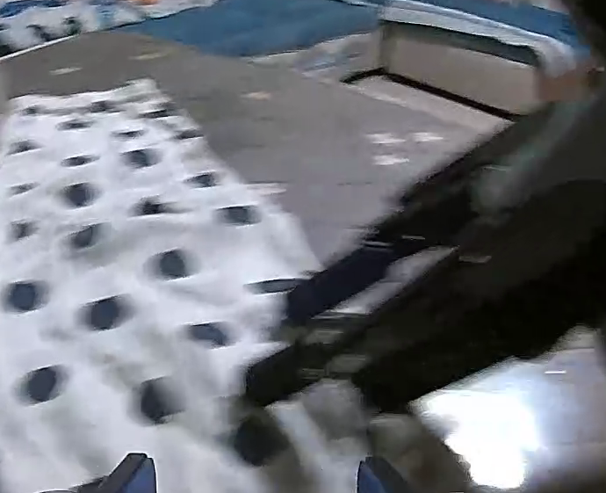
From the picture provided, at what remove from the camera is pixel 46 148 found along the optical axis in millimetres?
435

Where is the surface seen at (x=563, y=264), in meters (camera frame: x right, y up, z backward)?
(0.064, -0.003, -0.153)

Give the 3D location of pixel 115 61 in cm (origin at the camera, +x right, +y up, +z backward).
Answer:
(-18.8, 19.1, -62.9)

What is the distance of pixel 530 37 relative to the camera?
2288 millimetres

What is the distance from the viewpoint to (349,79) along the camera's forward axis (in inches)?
101.16

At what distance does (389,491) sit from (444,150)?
391mm

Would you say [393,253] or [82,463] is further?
[393,253]

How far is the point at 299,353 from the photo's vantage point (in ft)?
0.69

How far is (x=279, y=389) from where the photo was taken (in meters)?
0.22

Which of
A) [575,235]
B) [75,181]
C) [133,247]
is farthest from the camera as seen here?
[75,181]

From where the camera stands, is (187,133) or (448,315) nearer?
(448,315)

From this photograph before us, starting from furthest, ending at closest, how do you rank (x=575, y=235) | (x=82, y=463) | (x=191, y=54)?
1. (x=191, y=54)
2. (x=82, y=463)
3. (x=575, y=235)

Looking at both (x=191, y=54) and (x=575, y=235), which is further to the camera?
(x=191, y=54)

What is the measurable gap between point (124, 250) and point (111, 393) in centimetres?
10.3

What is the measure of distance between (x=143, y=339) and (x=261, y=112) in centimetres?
29.4

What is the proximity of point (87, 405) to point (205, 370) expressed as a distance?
0.160ft

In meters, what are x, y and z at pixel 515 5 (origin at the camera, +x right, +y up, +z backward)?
(0.959, 1.092, -2.694)

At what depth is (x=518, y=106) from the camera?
2.39m

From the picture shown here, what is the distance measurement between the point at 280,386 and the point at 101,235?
0.16 m

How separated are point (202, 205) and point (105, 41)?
423 millimetres

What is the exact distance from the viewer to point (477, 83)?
2.47 m

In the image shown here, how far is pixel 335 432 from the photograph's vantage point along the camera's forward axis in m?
0.23

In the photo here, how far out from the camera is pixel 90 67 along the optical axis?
617 mm
